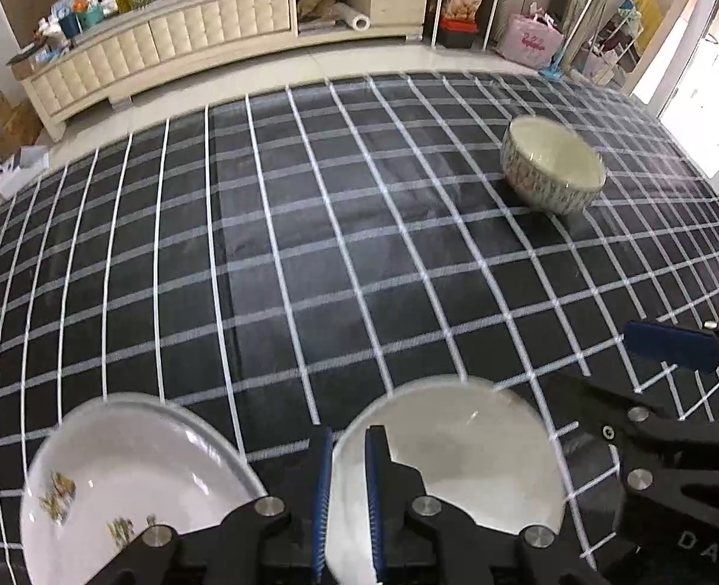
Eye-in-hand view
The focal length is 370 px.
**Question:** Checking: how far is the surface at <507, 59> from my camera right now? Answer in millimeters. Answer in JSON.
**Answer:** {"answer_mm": 1457}

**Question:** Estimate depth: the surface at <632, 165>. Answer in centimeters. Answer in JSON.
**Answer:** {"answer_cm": 38.7}

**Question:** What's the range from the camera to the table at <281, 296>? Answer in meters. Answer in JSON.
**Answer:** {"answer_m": 0.258}

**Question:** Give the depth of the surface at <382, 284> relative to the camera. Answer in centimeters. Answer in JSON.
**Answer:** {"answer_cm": 26.6}

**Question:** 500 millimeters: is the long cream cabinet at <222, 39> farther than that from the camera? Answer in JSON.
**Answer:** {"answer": true}

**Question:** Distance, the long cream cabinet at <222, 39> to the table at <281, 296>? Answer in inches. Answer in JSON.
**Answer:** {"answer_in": 57.3}

